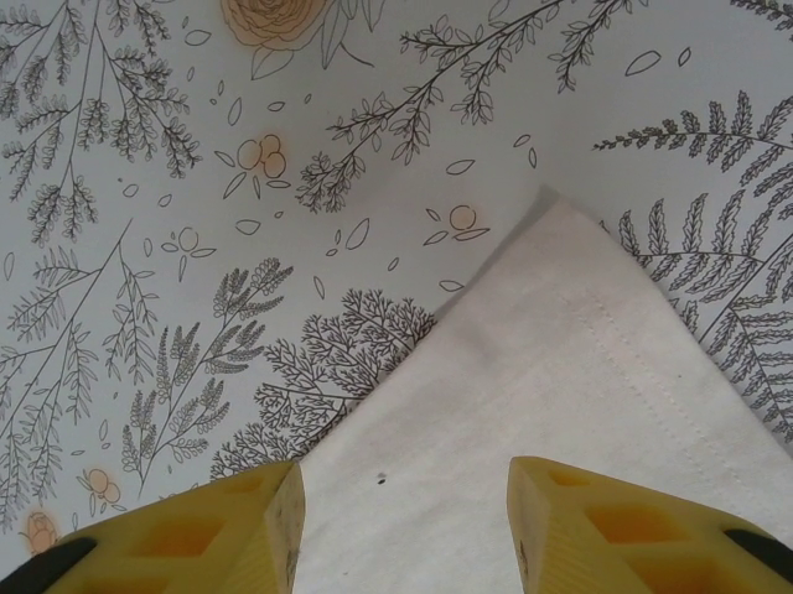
Q: So if I just push forward from here, do I pass within 1.9 cm of the cloth at [563, 359]?
(A) No
(B) Yes
A: A
Q: For this image, determine the depth of the cloth at [563, 359].
(A) 4.7 cm
(B) 9.4 cm
(C) 13.3 cm
(D) 6.7 cm
A: C
